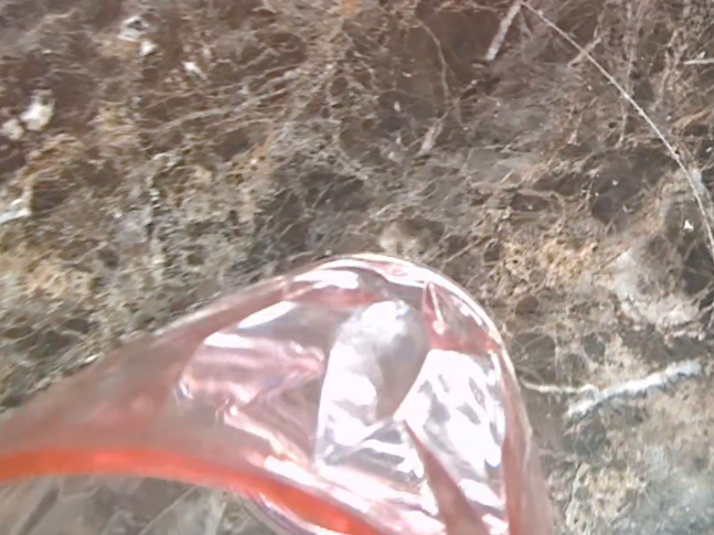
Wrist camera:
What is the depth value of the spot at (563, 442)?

around 25.3 centimetres

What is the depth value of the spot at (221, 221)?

around 30.8 centimetres

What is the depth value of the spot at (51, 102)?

around 34.1 centimetres

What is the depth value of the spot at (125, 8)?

around 32.1 centimetres

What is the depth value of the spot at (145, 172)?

around 32.2 centimetres

